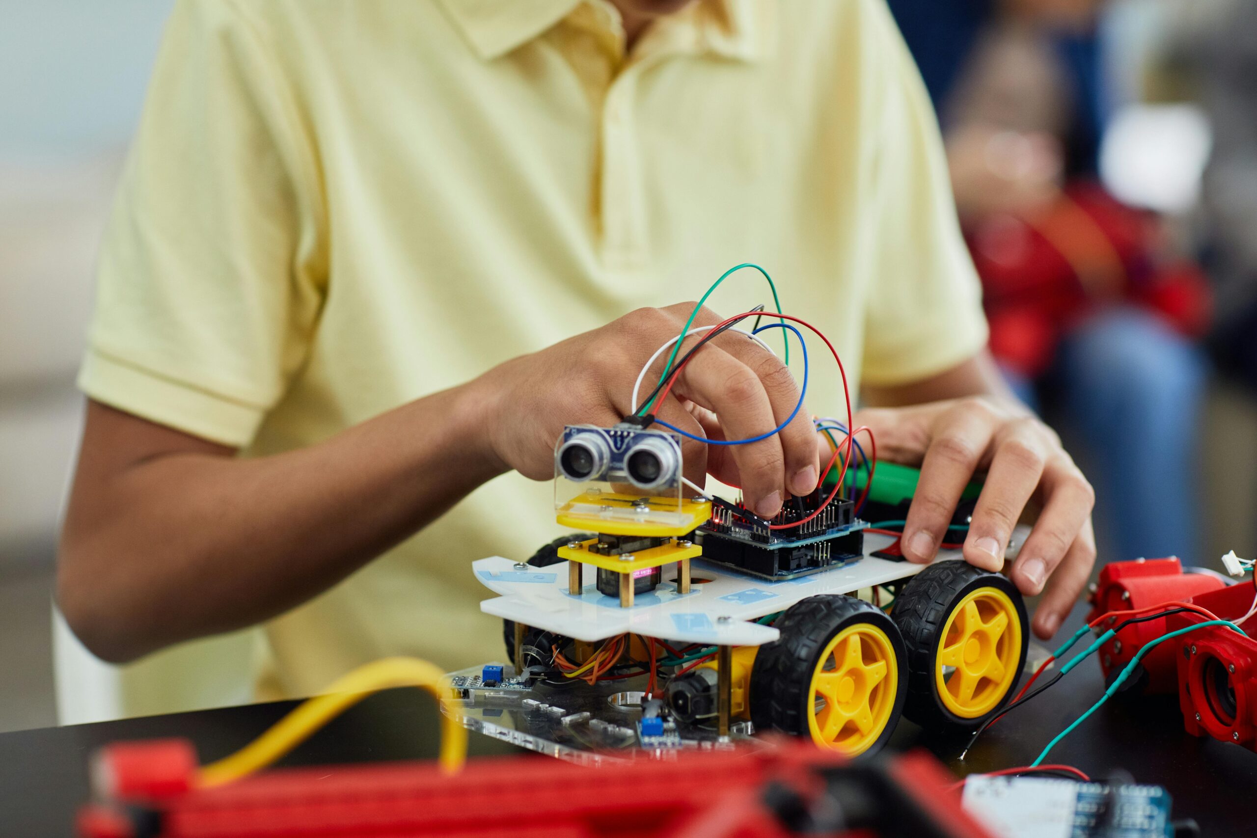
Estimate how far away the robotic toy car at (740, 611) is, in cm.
120.4
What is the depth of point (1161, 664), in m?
1.272
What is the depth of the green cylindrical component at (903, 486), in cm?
132.5
